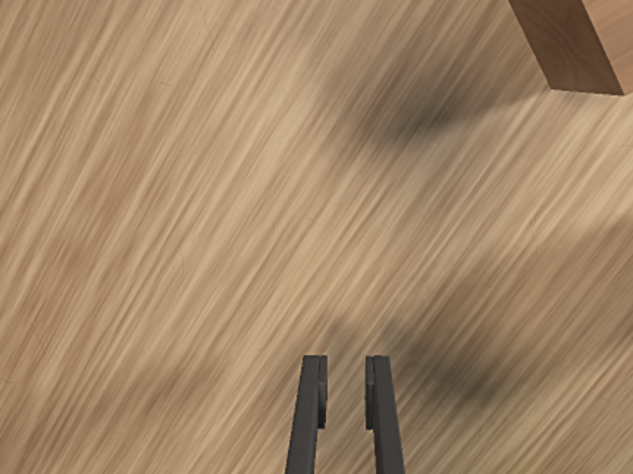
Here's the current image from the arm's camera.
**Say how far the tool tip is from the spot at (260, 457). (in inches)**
4.0

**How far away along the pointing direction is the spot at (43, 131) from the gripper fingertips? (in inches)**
2.2

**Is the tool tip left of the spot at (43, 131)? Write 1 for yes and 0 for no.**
0

